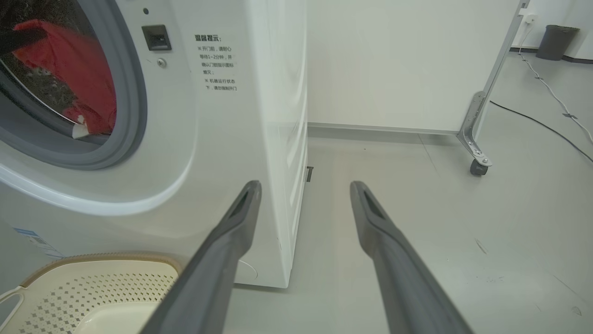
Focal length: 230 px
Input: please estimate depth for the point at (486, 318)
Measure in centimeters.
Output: 40.5
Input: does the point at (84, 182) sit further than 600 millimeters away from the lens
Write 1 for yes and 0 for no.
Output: 0
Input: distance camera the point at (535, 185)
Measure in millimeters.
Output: 688
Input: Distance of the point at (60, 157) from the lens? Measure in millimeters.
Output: 302
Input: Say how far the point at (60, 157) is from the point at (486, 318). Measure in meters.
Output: 0.749
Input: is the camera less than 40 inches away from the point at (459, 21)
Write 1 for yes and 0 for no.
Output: 1
